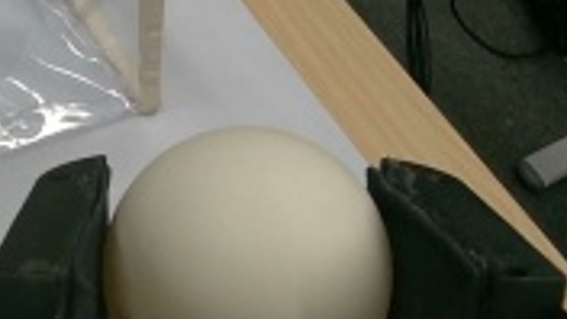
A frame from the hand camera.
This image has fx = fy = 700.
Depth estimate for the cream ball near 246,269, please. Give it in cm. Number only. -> 8.1
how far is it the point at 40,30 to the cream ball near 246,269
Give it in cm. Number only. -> 31.7
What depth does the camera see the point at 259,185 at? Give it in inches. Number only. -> 3.4
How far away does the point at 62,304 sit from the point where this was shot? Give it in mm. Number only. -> 67
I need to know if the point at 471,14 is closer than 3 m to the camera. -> yes
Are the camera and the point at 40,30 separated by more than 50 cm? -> no
